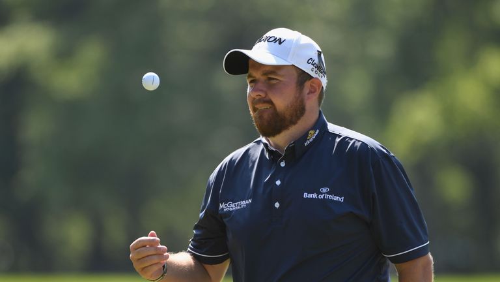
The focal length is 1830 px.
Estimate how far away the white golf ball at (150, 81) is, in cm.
983.6
